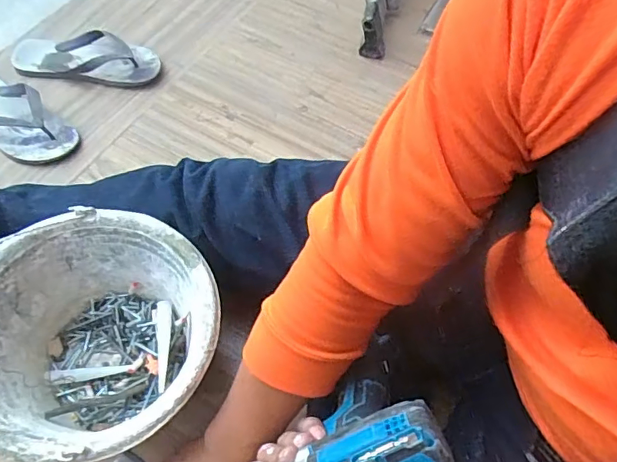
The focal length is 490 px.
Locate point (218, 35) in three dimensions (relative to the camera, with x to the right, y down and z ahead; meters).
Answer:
(-0.162, -0.352, 0.882)

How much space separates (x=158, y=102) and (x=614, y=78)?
2.289ft

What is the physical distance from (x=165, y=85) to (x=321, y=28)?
0.317 m

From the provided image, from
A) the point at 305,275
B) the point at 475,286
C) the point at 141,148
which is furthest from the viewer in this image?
the point at 141,148

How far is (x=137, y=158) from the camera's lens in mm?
730

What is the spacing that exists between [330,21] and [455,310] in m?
0.661

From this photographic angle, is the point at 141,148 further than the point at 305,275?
Yes

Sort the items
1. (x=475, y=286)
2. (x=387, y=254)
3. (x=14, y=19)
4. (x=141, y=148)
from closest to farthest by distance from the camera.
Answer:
(x=387, y=254) < (x=475, y=286) < (x=141, y=148) < (x=14, y=19)

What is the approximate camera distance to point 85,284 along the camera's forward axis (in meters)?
0.566

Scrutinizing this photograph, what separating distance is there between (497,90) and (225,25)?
2.478 feet

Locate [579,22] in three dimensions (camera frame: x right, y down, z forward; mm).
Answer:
(116, -90, 218)

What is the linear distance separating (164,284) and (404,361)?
28.0 cm

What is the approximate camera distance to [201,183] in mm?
522

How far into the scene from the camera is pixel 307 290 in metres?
0.382

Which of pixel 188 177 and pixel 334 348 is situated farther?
pixel 188 177

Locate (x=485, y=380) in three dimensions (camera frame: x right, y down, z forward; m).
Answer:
(0.163, 0.138, 0.459)

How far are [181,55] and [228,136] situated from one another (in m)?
0.193

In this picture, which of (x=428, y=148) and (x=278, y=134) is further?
(x=278, y=134)

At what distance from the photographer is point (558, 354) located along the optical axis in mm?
335

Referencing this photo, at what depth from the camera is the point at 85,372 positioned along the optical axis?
54.0cm

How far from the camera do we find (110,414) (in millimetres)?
531

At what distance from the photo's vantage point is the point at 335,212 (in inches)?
14.37

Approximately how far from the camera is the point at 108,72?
2.588ft
